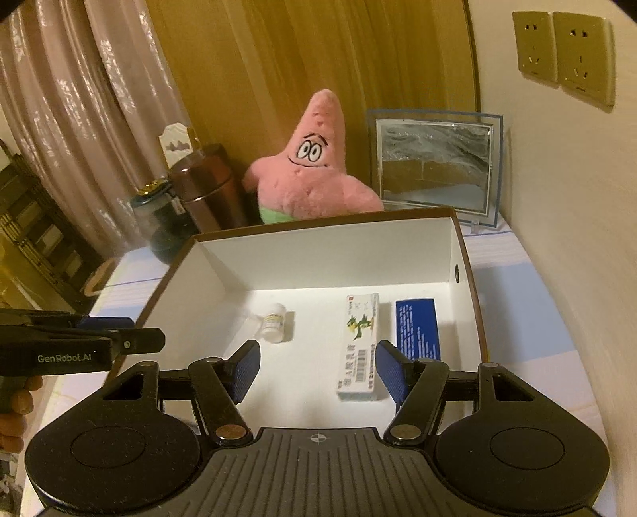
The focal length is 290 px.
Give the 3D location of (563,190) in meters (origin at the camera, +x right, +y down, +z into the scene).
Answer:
(0.285, -0.099, 0.248)

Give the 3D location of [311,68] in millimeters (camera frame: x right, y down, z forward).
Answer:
(-10, -330, 391)

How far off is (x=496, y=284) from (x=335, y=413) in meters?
0.261

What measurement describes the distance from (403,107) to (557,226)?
12.13 inches

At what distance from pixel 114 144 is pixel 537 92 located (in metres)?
1.738

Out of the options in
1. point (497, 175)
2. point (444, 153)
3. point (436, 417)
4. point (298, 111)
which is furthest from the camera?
point (298, 111)

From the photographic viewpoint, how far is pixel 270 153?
49.5 cm

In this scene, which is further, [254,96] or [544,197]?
[254,96]

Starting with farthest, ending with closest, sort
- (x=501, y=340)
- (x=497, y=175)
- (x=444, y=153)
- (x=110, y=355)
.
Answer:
1. (x=444, y=153)
2. (x=497, y=175)
3. (x=501, y=340)
4. (x=110, y=355)

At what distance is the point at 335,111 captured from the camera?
15.37 inches

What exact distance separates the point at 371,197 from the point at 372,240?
4.34 inches

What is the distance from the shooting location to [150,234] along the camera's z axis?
51.7 cm

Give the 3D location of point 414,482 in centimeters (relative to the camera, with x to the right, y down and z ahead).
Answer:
(1.7, 3.8, 4.3)

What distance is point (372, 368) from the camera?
0.289 meters

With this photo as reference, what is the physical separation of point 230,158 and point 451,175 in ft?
1.258

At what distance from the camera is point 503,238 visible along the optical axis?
15.64 inches

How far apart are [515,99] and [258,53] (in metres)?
0.392

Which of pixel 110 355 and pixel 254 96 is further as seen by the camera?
pixel 254 96

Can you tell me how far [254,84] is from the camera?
0.409m

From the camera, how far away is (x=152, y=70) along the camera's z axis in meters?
1.004

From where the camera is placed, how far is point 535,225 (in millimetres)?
338

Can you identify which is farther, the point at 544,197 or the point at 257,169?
the point at 257,169

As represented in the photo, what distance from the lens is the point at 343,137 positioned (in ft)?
1.390
